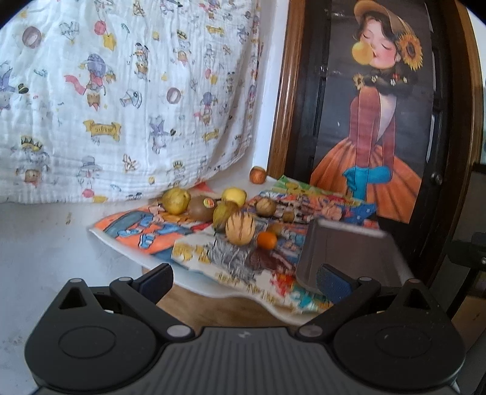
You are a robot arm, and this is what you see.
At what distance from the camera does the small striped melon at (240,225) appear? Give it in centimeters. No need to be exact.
The camera is 35 cm from the small striped melon at (240,225).

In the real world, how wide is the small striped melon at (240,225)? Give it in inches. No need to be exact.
Close to 2 in.

